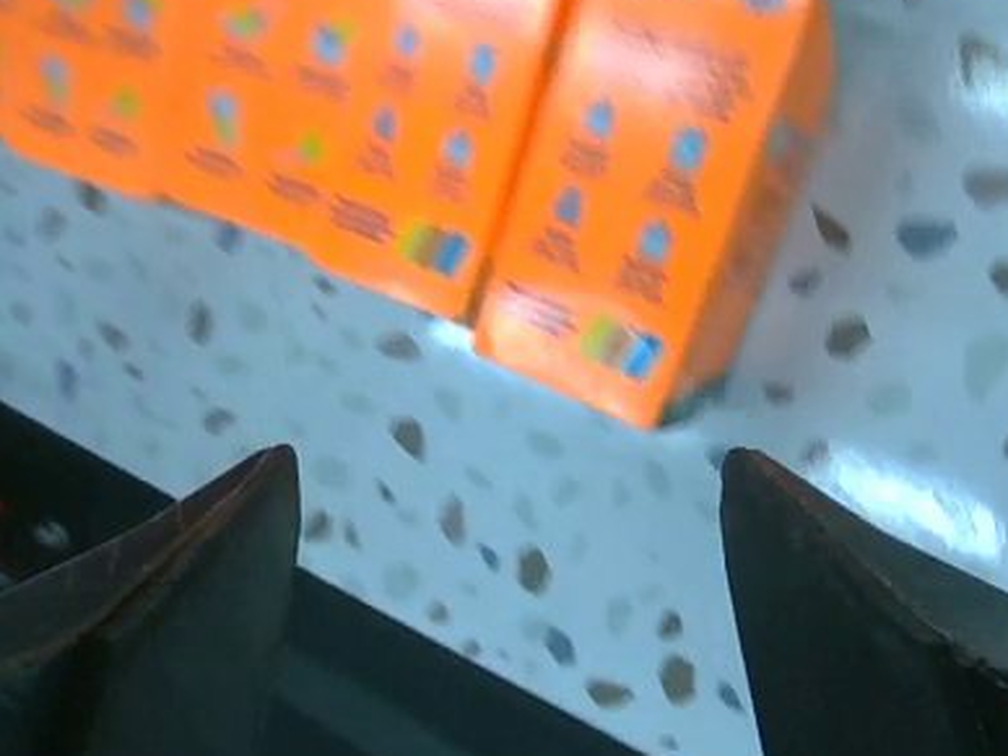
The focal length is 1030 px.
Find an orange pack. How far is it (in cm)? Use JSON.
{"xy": [689, 89], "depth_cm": 32.2}
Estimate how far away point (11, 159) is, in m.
0.592
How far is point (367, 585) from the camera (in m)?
0.476
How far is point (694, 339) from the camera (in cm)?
33.0
